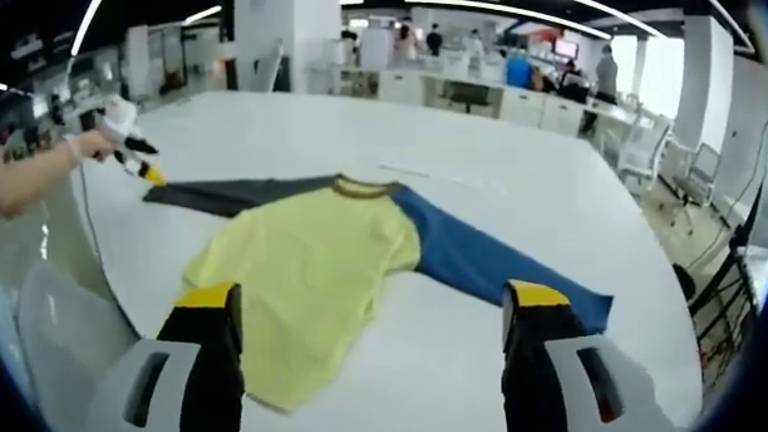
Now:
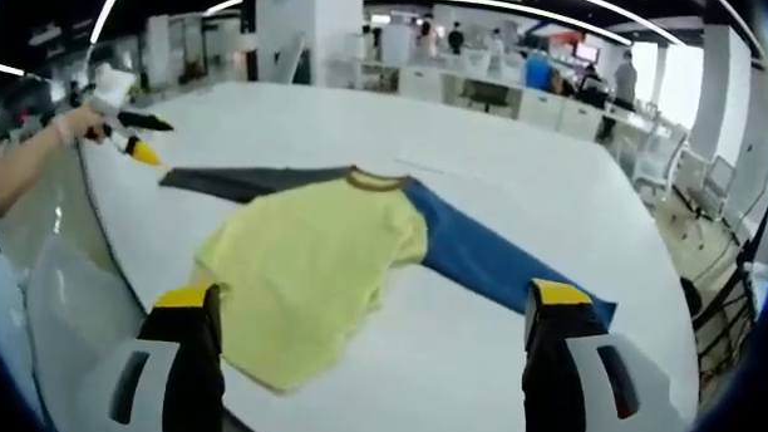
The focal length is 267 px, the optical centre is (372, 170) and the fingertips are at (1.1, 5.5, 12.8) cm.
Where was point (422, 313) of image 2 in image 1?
[419, 321]
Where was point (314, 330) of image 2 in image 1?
[310, 347]
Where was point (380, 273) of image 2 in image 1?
[374, 282]
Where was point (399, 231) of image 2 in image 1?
[390, 239]
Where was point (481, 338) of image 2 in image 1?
[480, 341]
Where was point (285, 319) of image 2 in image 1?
[280, 337]
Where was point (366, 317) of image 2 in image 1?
[362, 330]
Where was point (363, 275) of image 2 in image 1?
[355, 286]
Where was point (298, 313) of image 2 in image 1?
[292, 330]
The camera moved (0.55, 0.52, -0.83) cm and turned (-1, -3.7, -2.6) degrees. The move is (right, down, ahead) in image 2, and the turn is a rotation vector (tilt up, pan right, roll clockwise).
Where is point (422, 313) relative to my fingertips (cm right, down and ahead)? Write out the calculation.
In image 1: (419, 321)
Lens distortion: too large to triangulate
Depth by eye ≈ 27.8 cm
Right of the camera ≈ 5.9 cm
Down from the camera ≈ 16.8 cm
From the fingertips = (right, down, depth) - fingertips = (5.9, 16.8, 27.8) - (1.1, 5.5, 12.8) = (4.8, 11.3, 15.0) cm
Would the fingertips close on that exact spot? no
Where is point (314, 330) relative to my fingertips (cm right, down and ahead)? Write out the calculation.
In image 1: (310, 347)
Lens distortion: too large to triangulate
Depth by eye ≈ 24.3 cm
Right of the camera ≈ -6.2 cm
Down from the camera ≈ 17.2 cm
From the fingertips = (right, down, depth) - fingertips = (-6.2, 17.2, 24.3) - (1.1, 5.5, 12.8) = (-7.3, 11.7, 11.5) cm
Would the fingertips close on that exact spot? no
